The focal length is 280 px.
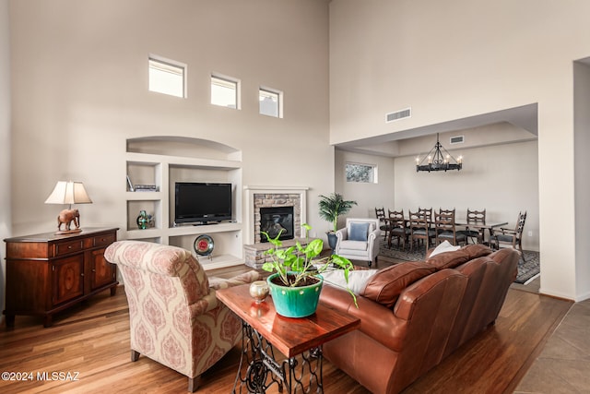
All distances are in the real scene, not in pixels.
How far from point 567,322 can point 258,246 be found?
443 centimetres

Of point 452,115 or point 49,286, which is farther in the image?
point 452,115

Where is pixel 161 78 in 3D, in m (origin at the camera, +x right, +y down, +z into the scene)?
(-2.39, -2.12, 5.05)

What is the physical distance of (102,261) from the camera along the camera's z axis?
3.70 m

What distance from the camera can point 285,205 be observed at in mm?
6359

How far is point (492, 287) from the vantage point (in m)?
2.48

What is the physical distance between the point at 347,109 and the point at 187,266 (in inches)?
233

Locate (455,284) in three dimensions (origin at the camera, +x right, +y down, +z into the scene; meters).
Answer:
(1.08, 0.59, 1.89)

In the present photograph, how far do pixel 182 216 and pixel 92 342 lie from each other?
8.74 feet

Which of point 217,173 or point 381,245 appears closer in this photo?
point 217,173

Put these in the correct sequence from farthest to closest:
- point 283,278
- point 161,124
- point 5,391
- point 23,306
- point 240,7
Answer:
1. point 240,7
2. point 161,124
3. point 23,306
4. point 5,391
5. point 283,278

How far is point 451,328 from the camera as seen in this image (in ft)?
7.11

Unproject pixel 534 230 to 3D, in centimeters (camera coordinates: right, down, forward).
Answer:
(585, 81, 688)

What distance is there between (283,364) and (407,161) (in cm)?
918

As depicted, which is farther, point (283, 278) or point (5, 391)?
point (5, 391)

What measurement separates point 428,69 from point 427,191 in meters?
4.65

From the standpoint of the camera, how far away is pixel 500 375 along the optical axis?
2.18m

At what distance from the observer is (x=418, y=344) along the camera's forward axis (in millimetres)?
1820

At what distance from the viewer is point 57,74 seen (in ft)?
13.0

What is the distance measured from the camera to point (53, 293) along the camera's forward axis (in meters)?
3.02

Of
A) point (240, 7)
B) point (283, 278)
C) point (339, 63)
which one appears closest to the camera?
point (283, 278)

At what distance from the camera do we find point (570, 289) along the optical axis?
3.69m

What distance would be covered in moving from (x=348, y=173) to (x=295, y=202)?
2889mm
